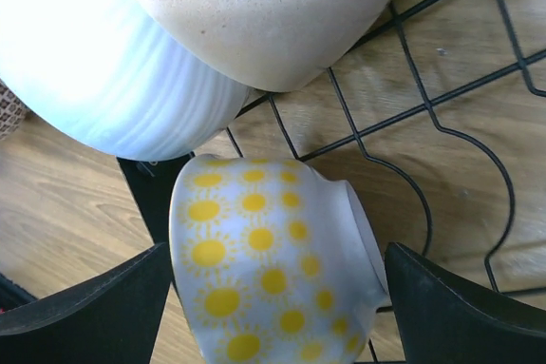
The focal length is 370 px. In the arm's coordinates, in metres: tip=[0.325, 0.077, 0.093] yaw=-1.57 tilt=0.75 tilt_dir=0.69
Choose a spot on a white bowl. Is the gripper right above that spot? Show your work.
White bowl: pixel (277, 262)
Where the gripper would land: (276, 251)
Error right in the image: about 0.015 m
Error up in the image: about 0.010 m (measured in the arm's xy plane; from this camera angle, the point appears below the landing spot)
Image right, in the arm's axes = (cos(yaw), sin(yaw)) = (cos(-1.57), sin(-1.57)) = (0.001, -1.000)
Image up, in the arm's axes = (-sin(yaw), cos(yaw)) = (1.000, 0.001)
Move = error right * image right + error up * image up = 0.015 * (0.001, -1.000) + 0.010 * (1.000, 0.001) = (0.010, -0.015) m
Target = tip + move = (0.325, 0.077) + (0.010, -0.015) = (0.335, 0.062) m
Distance to move = sqrt(0.010^2 + (-0.015)^2) = 0.018 m
Lined up (within 0.02 m)? 0.018 < 0.02, so yes
